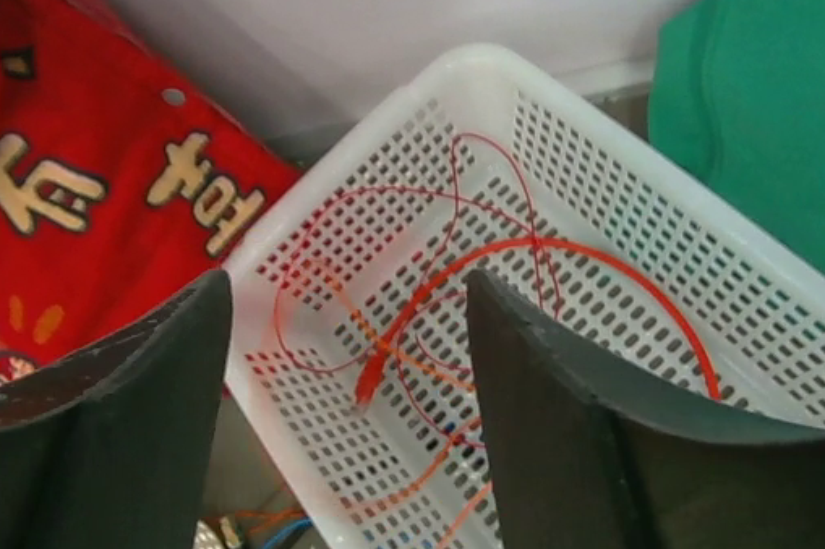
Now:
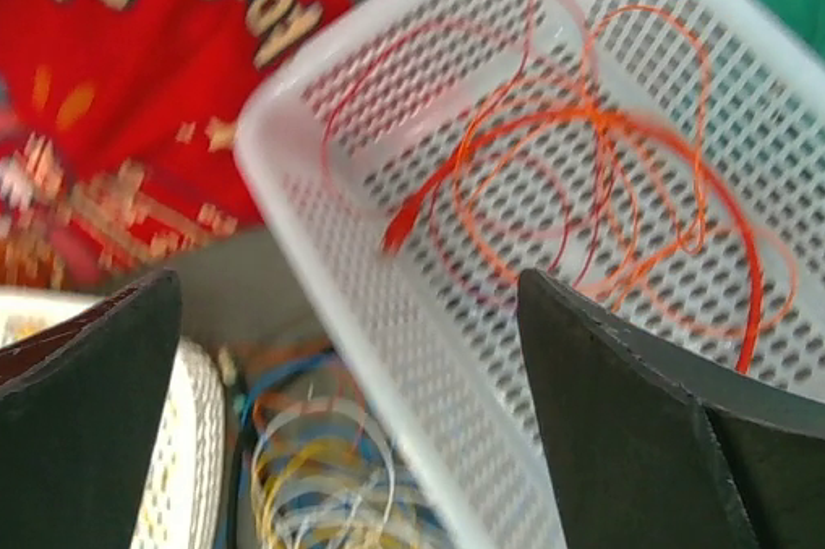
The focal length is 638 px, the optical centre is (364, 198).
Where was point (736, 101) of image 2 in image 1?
[651, 221]
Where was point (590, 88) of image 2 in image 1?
[529, 216]
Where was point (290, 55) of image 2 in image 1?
[240, 239]
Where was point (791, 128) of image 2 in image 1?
[702, 244]
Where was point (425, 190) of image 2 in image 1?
[391, 333]
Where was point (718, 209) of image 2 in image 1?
[666, 317]
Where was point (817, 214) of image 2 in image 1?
[750, 318]
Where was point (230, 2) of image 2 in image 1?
[176, 207]
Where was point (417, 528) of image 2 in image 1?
out of view
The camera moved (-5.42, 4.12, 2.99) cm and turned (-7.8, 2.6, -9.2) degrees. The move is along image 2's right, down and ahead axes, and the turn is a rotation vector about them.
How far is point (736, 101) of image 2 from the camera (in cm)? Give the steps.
Match in image 1: (651, 221)
Lens distortion: small
With the camera's turn undone = (651, 221) rotated by (7.8, -2.6, 9.2) degrees = (617, 177)
Disparity in x = 617 - 736 = -119 px
Pixels from centre = 617 - 364 = 253 px
Depth = (focal length * move right - pixels from centre * move ahead) / disparity = (638 * (-5.42) - 253 * 2.99) / (-119) = (-3457.96 - 756.47) / (-119) = -4214.43 / (-119) = 35.4 cm
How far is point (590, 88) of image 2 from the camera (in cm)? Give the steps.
Match in image 1: (529, 216)
Lens distortion: small
With the camera's turn undone = (529, 216) rotated by (7.8, -2.6, 9.2) degrees = (501, 153)
Disparity in x = 501 - 590 = -89 px
Pixels from centre = 501 - 364 = 137 px
Depth = (focal length * move right - pixels from centre * move ahead) / disparity = (638 * (-5.42) - 137 * 2.99) / (-89) = (-3457.96 - 409.63) / (-89) = -3867.59 / (-89) = 43.5 cm
